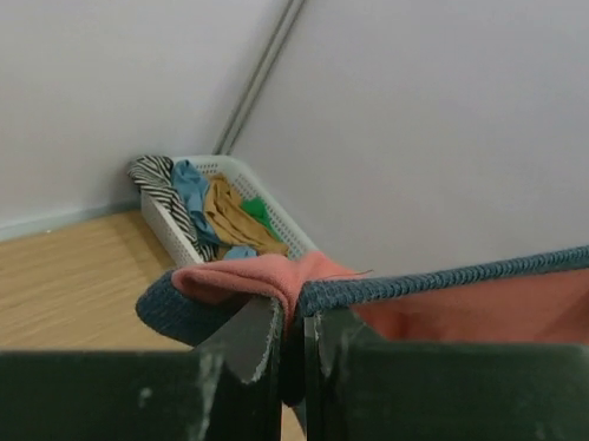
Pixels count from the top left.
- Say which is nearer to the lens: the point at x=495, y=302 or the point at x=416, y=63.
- Closer: the point at x=495, y=302
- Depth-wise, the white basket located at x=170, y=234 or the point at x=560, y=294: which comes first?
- The point at x=560, y=294 is in front.
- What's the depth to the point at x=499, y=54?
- I'd say 0.673m.
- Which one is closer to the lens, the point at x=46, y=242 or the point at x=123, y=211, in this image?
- The point at x=46, y=242.
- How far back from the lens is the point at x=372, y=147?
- The camera is 0.834m from the point at x=372, y=147.
